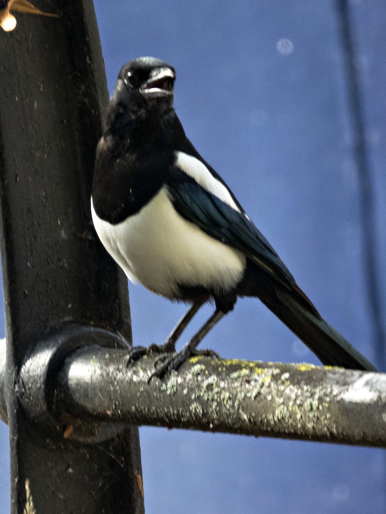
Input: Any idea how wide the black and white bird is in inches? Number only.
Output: 3.8
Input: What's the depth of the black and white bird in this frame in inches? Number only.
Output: 29.3
